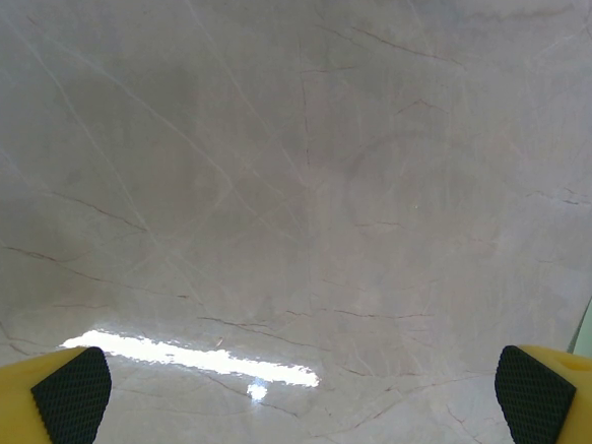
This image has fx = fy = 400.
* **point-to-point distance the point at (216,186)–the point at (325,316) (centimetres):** 5.9
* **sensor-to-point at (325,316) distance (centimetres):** 13.9
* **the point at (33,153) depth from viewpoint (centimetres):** 9.6
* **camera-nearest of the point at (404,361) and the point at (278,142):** point at (278,142)
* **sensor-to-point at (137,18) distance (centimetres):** 9.6
